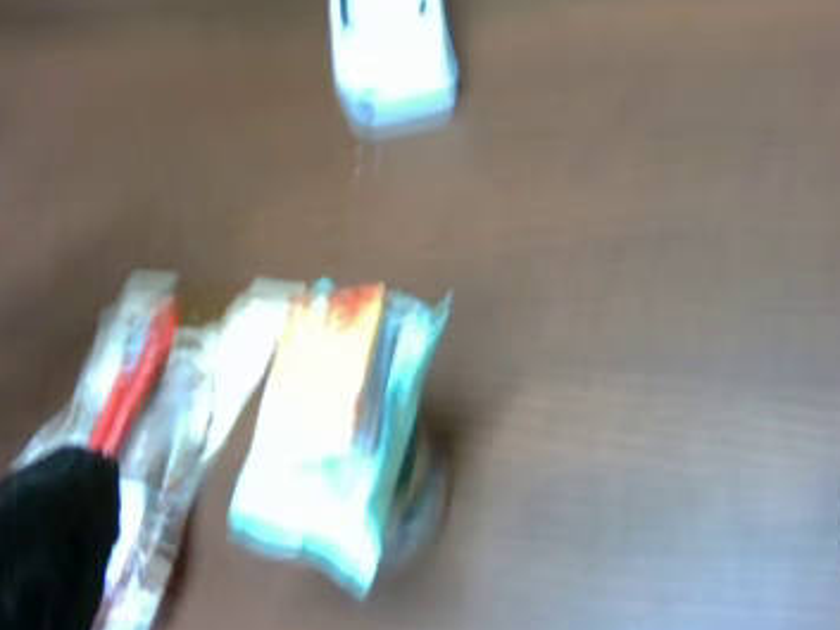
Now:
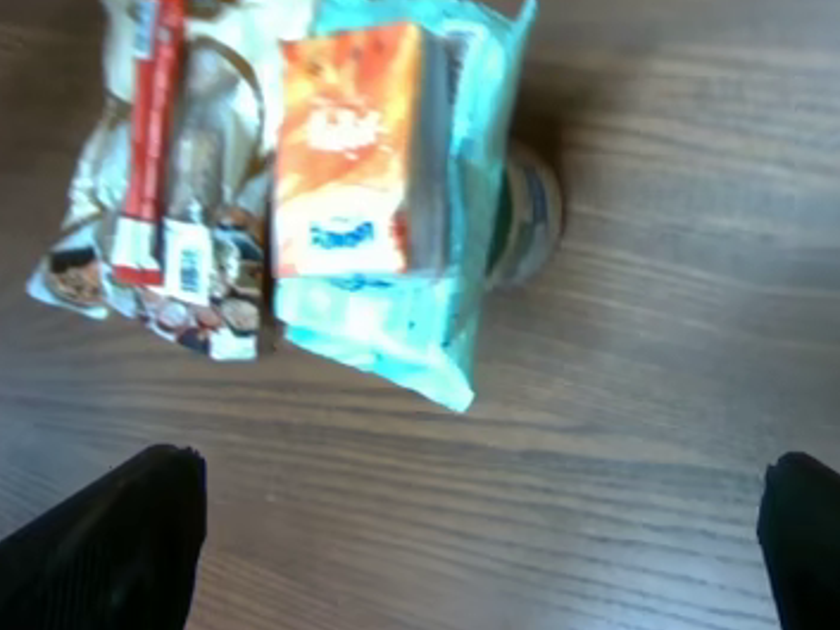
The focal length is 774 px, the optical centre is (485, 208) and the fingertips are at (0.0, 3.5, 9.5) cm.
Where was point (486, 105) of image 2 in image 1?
[412, 363]
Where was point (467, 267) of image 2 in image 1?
[387, 465]
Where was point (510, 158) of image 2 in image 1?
[419, 422]
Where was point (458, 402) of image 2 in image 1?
[364, 573]
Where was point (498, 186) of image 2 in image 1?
[411, 432]
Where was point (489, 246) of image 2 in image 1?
[400, 466]
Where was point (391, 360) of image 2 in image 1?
[317, 539]
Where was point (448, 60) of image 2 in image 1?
[393, 330]
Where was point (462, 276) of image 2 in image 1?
[383, 469]
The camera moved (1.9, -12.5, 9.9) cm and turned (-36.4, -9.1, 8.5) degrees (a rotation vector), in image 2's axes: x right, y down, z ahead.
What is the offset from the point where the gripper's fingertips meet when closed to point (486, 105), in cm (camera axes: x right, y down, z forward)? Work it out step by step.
Match in image 1: (412, 363)
Lens distortion: small
With the camera's turn undone = (412, 363) rotated by (36.4, 9.1, -8.5) degrees = (524, -153)
Shift in y = -153 - 105 = -258 px
Pixels from centre = -153 - 208 = -361 px
Depth = (focal length · move down - pixels from centre · move ahead) / shift = (774 · (-12.5) - (-361) · 9.9) / (-258) = (-9675 - (-3573.9)) / (-258) = -6101.1 / (-258) = 23.6 cm
Right of the camera = (x - centre x) · depth / focal length = (486 - 485) · 23.6 / 774 = 0.0 cm
Down from the camera = (y - centre y) · depth / focal length = (105 - 208) · 23.6 / 774 = -3.1 cm
From the fingertips = (right, down, depth) - fingertips = (0.0, -3.1, 23.6) - (0.0, 3.5, 9.5) = (0.0, -6.6, 14.1) cm
Between the fingers? no
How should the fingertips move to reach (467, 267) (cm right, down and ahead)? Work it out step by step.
Match in image 1: (387, 465)
Lens distortion: small
With the camera's turn undone = (387, 465) rotated by (36.4, 9.1, -8.5) degrees = (516, -41)
Shift in y = -41 - 267 = -308 px
Pixels from centre = -41 - 208 = -249 px
Depth = (focal length · move down - pixels from centre · move ahead) / shift = (774 · (-12.5) - (-249) · 9.9) / (-308) = (-9675 - (-2465.1)) / (-308) = -7209.9 / (-308) = 23.4 cm
Right of the camera = (x - centre x) · depth / focal length = (467 - 485) · 23.4 / 774 = -0.5 cm
Down from the camera = (y - centre y) · depth / focal length = (267 - 208) · 23.4 / 774 = 1.8 cm
From the fingertips = (right, down, depth) - fingertips = (-0.5, 1.8, 23.4) - (0.0, 3.5, 9.5) = (-0.5, -1.7, 13.9) cm
Between the fingers? no
